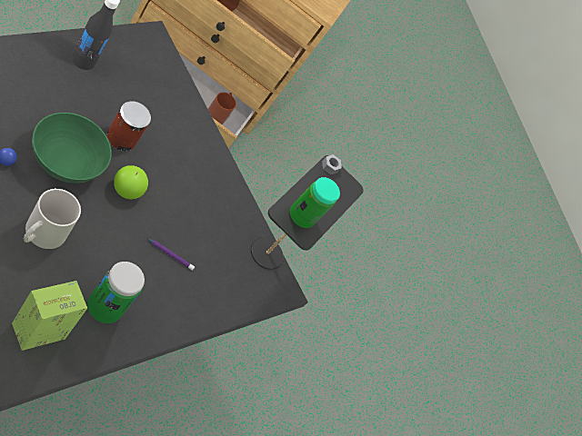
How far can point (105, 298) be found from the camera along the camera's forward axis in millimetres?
1952

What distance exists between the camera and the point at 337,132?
3.56 meters

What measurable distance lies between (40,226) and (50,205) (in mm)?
87

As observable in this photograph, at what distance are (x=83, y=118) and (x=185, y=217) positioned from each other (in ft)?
1.09

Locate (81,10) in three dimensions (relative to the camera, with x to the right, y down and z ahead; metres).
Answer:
(-0.718, -0.712, 3.259)

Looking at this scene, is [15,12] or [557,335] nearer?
[15,12]

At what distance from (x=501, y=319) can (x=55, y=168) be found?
190.9 centimetres

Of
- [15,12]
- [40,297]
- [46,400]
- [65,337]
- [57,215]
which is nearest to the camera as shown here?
[40,297]

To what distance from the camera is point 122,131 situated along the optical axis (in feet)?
7.27

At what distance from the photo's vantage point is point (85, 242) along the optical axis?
82.95 inches

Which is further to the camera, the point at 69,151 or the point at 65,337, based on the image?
the point at 69,151

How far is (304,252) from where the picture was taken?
10.460 ft

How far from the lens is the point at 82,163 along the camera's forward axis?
86.65 inches

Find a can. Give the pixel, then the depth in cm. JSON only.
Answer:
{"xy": [128, 125], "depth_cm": 219.4}

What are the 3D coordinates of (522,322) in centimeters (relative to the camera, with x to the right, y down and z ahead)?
(85.5, 38.8, 351.2)

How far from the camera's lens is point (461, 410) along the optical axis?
124.80 inches

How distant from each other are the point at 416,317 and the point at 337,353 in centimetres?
38.1

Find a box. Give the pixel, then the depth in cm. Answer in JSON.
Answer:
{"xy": [49, 314], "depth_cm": 180.9}

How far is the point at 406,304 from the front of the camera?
328.9cm
